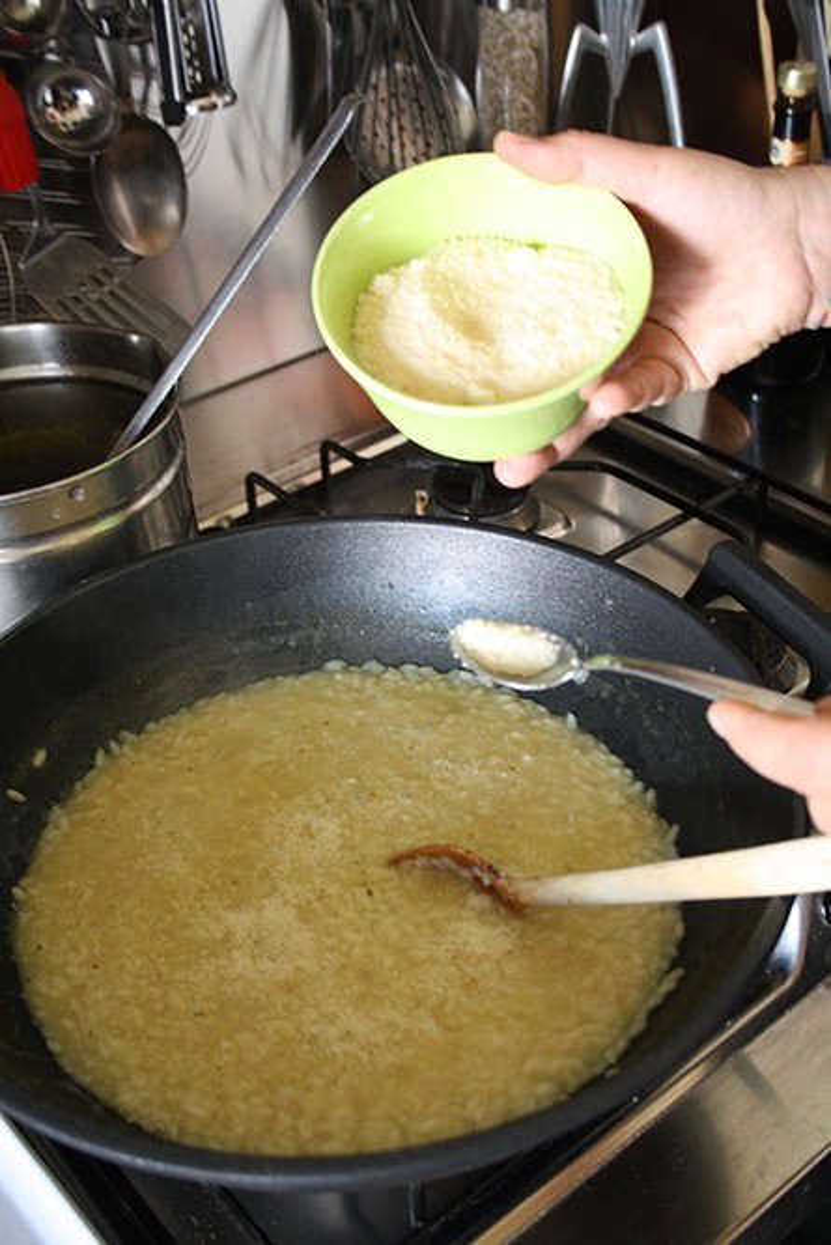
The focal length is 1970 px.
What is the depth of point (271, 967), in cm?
89.2
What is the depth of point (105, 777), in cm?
99.8
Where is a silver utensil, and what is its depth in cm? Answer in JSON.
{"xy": [239, 269], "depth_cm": 94.3}
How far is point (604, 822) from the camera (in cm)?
96.9
